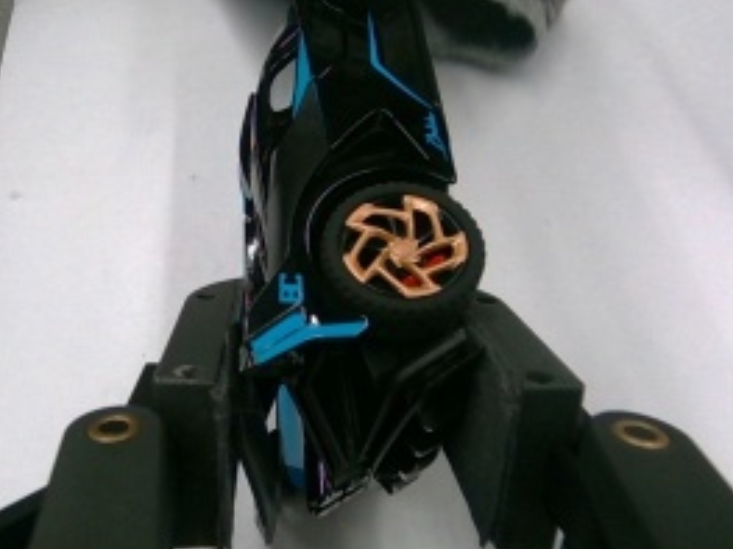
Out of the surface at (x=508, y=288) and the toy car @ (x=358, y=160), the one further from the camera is the surface at (x=508, y=288).
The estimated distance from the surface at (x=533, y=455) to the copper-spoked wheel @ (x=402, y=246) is 3 centimetres.
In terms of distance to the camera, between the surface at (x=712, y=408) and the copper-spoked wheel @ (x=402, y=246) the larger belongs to the surface at (x=712, y=408).
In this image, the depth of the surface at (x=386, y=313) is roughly 7 centimetres.
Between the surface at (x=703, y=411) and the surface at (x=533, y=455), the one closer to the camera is the surface at (x=533, y=455).
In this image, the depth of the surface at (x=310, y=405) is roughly 8 centimetres.
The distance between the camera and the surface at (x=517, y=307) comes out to 16 centimetres.
